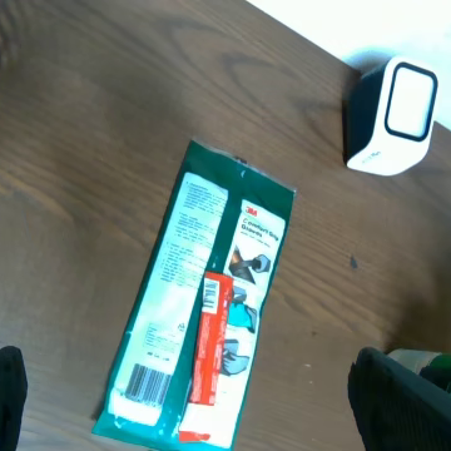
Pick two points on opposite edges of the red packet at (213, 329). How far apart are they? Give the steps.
Actual size: about 12.2 cm
Endpoints: (205, 403), (219, 275)
Size in pixels = sqrt((219 - 205)^2 + (403 - 275)^2) = 129 px
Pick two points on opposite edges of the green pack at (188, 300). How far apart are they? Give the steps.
Actual size: about 12.7 cm
Endpoints: (141, 286), (258, 323)
Size in pixels = sqrt((258 - 141)^2 + (323 - 286)^2) = 123 px
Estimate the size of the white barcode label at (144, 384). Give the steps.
Actual size: about 3.6 cm
Endpoints: (129, 380), (166, 392)
Size in pixels = sqrt((166 - 129)^2 + (392 - 380)^2) = 39 px
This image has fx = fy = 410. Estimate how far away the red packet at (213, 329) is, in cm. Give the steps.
Distance from the camera = focal length * actual size / size in pixels = 410 * 12.2 / 129 = 38.8 cm
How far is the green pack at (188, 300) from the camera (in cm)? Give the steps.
Distance from the camera = focal length * actual size / size in pixels = 410 * 12.7 / 123 = 42.3 cm
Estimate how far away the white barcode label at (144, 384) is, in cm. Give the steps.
Distance from the camera = focal length * actual size / size in pixels = 410 * 3.6 / 39 = 37.8 cm
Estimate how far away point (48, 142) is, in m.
0.388
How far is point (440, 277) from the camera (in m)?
0.545
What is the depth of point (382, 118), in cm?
46.4
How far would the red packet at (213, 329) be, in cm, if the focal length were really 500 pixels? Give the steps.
Distance from the camera = focal length * actual size / size in pixels = 500 * 12.2 / 129 = 47.3 cm
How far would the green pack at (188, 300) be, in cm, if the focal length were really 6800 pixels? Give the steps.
Distance from the camera = focal length * actual size / size in pixels = 6800 * 12.7 / 123 = 702.1 cm
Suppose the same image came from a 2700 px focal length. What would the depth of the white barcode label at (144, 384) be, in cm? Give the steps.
Distance from the camera = focal length * actual size / size in pixels = 2700 * 3.6 / 39 = 249.2 cm
